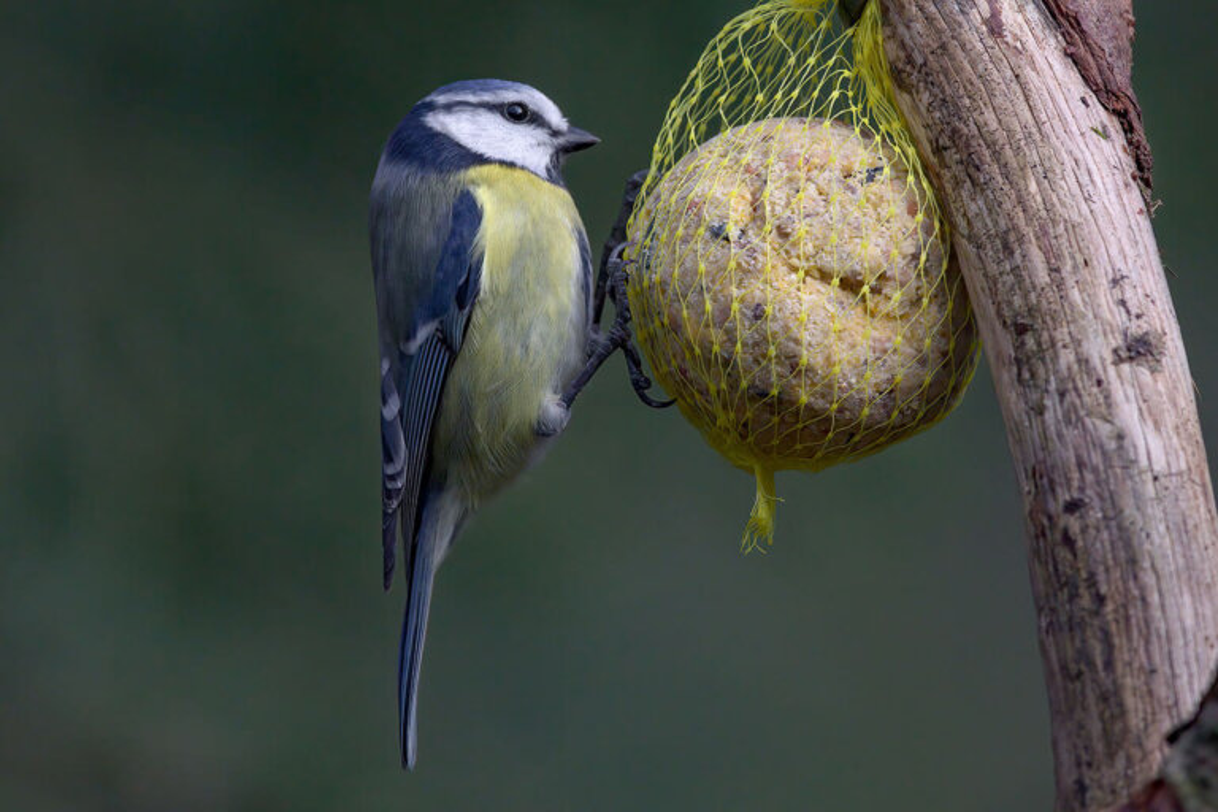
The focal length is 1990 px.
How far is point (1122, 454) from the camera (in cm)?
23.0
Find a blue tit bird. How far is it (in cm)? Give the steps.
Location: (470, 322)
Edges: (413, 765), (498, 80)
Size in pixels = √((498 - 413)² + (765 - 80)²) = 690 px
Physical size ≈ 10.8 cm
Distance from the camera = focal length × physical size / size in pixels = 1990 × 10.8 / 690 = 31.1 cm
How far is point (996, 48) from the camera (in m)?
0.248
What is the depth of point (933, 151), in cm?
25.3
